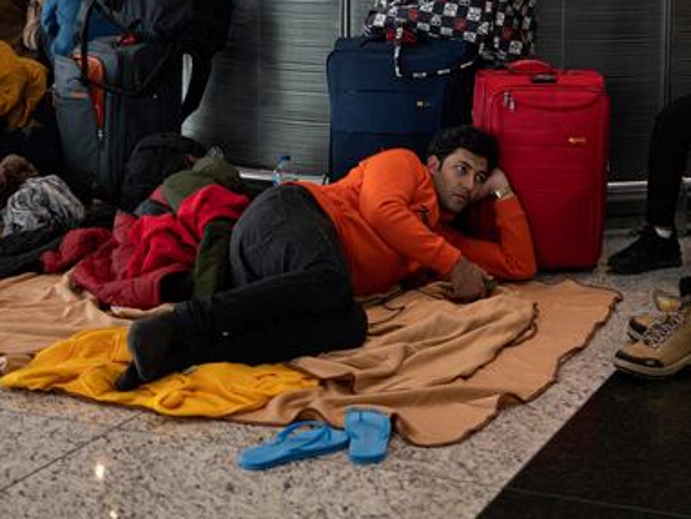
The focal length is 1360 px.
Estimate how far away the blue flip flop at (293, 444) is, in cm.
322.7
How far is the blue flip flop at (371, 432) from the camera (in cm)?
328.9
